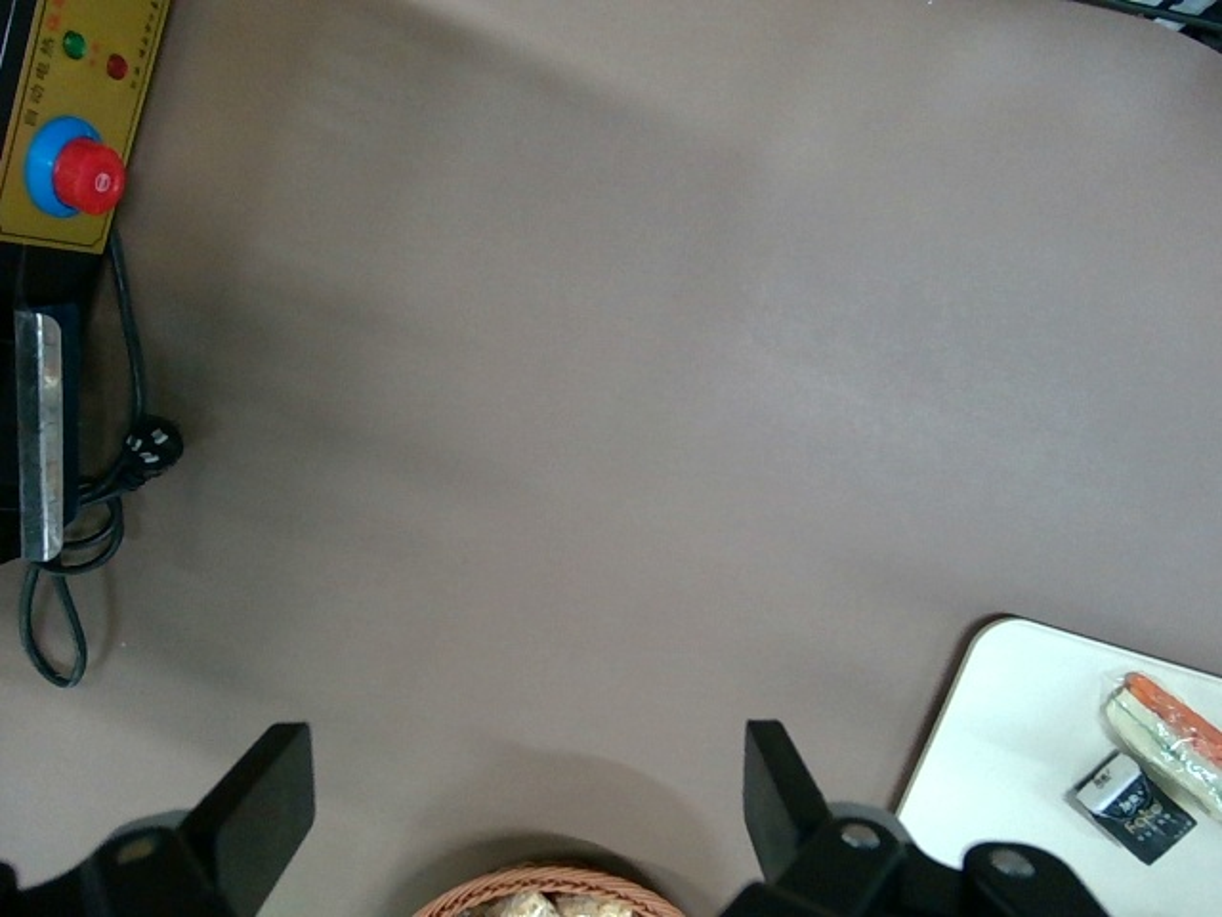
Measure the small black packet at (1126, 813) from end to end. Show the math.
Physical size ≈ 4.7 cm
Edge pixels: (1109, 832), (1156, 784)
Size in pixels = √((1156 − 1109)² + (832 − 784)²) = 67 px
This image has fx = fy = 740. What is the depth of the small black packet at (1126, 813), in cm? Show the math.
Distance = focal length × physical size ÷ size in pixels = 740 × 4.7 ÷ 67 = 51.9 cm
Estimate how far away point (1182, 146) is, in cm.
48.2
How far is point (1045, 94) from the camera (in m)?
0.478
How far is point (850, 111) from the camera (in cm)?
48.2
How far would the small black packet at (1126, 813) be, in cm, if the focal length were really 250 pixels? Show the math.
Distance = focal length × physical size ÷ size in pixels = 250 × 4.7 ÷ 67 = 17.5 cm
